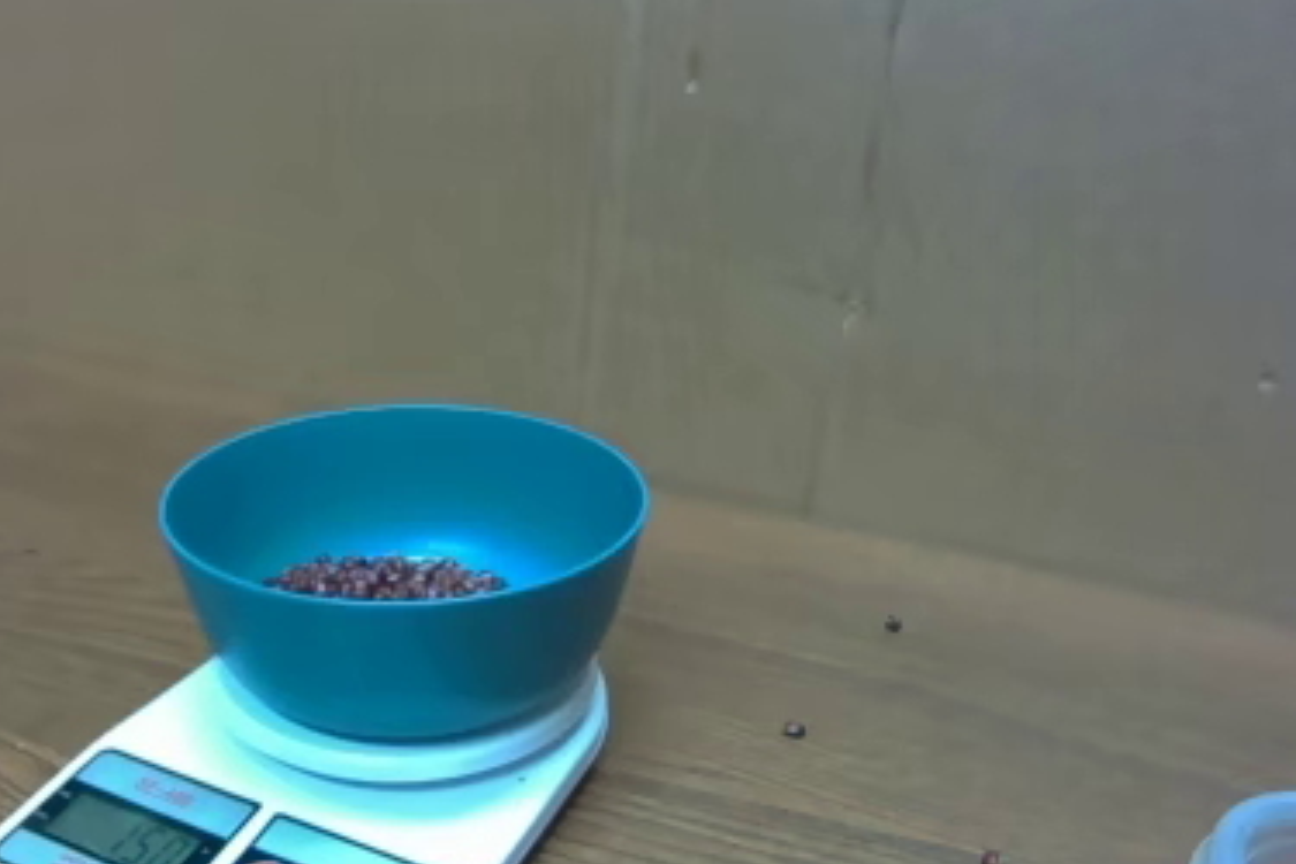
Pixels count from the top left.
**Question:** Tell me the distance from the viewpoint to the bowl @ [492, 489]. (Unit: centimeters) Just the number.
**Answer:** 46.7

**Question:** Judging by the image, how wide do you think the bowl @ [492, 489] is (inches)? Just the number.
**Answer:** 5.4

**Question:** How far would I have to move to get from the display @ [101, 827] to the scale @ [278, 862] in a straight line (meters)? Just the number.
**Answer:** 0.063

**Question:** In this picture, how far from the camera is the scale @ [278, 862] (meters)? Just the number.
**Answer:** 0.347

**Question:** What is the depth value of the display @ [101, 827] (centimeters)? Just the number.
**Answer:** 36.3

